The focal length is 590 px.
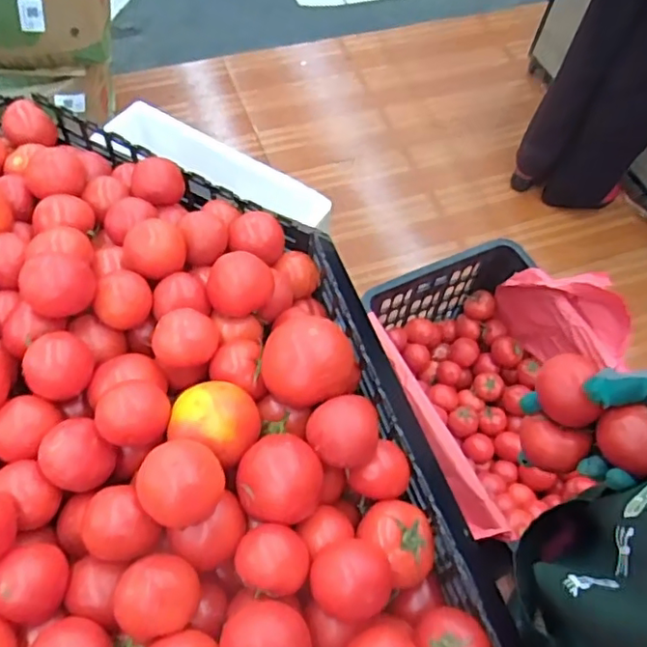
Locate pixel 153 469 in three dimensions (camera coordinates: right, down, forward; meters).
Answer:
(-0.121, 0.104, 0.419)

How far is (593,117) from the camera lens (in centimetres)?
159.1

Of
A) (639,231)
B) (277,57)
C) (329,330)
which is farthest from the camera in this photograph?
(277,57)

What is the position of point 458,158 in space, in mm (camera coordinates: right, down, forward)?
(449, -548, 1962)

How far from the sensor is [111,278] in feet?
1.73

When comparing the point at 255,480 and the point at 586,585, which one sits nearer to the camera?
the point at 586,585

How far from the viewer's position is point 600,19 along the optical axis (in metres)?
1.52

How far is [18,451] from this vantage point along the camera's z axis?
46.7 centimetres

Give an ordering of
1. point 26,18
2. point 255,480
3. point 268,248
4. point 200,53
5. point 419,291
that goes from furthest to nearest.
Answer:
point 200,53
point 26,18
point 419,291
point 268,248
point 255,480

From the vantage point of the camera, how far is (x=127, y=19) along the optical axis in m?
2.23

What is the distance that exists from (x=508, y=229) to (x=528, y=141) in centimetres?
26.6

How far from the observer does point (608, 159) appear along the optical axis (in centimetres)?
171.6

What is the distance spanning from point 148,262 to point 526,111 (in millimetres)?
2035

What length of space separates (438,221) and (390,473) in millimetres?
1433

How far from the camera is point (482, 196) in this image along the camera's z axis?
74.30 inches

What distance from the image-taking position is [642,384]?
0.44 metres

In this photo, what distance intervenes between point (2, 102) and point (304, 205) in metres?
0.81

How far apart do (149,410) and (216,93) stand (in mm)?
1796

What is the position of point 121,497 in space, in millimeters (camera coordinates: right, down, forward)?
(-147, 127, 429)

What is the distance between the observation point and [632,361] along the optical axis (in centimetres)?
167.4

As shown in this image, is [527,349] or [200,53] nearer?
[527,349]

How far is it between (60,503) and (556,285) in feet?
2.81

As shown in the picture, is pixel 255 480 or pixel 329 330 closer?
pixel 255 480
